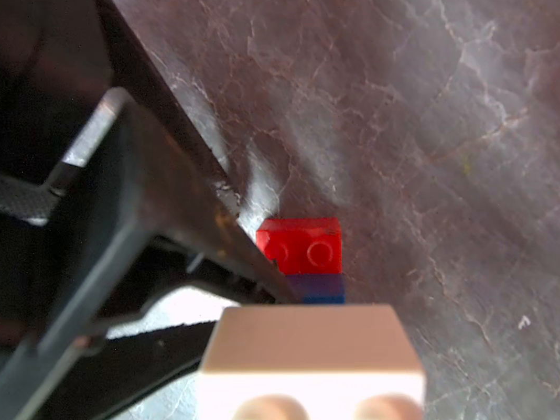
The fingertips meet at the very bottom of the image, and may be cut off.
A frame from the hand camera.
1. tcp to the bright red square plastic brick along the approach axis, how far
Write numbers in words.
Five centimetres
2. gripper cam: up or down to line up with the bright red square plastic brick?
Up
